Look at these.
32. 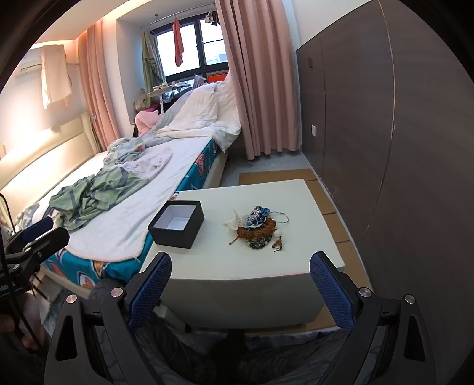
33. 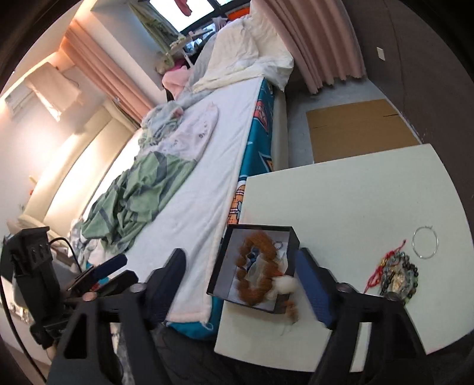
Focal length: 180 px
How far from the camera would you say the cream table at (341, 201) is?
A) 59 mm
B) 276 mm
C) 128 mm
B
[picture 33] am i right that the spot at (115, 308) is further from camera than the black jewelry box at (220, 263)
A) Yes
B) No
B
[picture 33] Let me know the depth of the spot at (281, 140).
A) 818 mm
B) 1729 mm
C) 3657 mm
A
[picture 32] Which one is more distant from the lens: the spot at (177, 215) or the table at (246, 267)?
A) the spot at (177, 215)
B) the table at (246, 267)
A
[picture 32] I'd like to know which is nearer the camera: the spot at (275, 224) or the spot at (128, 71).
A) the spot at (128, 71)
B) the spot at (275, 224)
B
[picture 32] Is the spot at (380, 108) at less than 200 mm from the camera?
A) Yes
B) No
B
